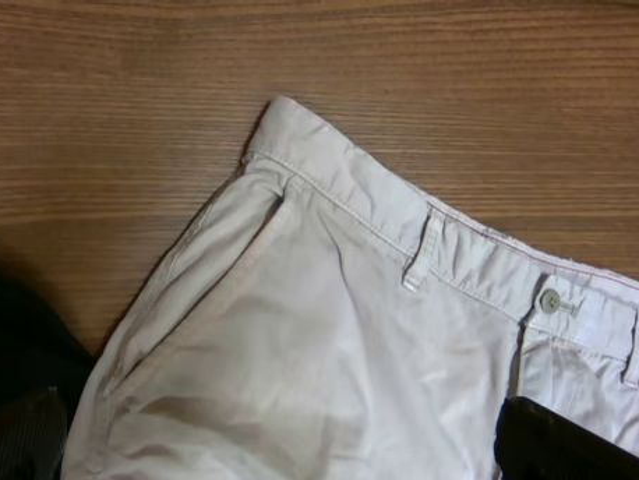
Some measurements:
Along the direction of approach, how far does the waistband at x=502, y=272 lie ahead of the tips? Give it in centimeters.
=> 20.8
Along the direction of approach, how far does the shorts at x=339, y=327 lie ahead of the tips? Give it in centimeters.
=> 17.1
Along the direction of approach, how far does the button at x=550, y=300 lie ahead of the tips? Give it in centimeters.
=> 20.6
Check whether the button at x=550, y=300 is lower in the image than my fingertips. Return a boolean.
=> false
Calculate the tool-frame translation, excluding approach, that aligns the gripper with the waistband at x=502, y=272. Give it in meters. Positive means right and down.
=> 0.154, 0.080
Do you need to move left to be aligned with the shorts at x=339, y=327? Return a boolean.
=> false
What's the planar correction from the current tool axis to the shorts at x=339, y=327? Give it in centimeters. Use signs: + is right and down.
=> 3.6, 10.0
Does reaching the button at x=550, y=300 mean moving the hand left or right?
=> right
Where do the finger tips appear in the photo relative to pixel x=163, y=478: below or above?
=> above
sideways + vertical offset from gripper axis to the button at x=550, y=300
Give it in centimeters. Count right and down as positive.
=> 19.2, 10.2
